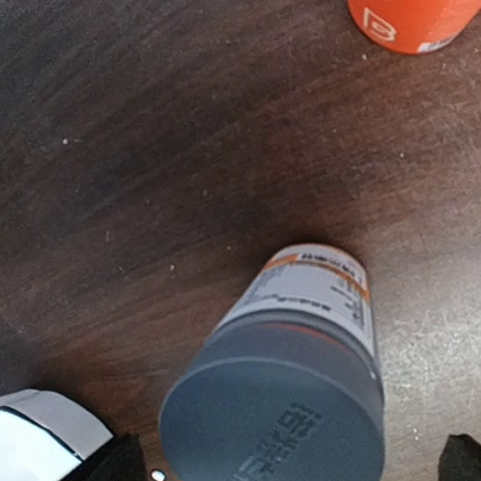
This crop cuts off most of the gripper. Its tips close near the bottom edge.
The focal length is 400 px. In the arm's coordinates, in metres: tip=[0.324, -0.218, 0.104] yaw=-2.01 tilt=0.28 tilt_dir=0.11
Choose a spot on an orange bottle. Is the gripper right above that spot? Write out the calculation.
Orange bottle: at (412, 2)
Spot straight below the gripper: (294, 461)
Gap right in the picture ≈ 0.030 m
Gap up in the picture ≈ 0.125 m
Picture right, in the arm's axes = (cos(yaw), sin(yaw)) = (cos(-2.01), sin(-2.01)) = (-0.425, -0.905)
Picture up, in the arm's axes = (-sin(yaw), cos(yaw)) = (0.905, -0.425)
Move = gap right · picture right + gap up · picture up = 0.030 · (-0.425, -0.905) + 0.125 · (0.905, -0.425) = (0.100, -0.080) m
Goal = tip + move = (0.324, -0.218) + (0.100, -0.080) = (0.424, -0.298) m
Distance to move = √(0.100² + (-0.080)²) = 0.128 m
Lined up (within 0.02 m)? 0.128 ≥ 0.02, so no
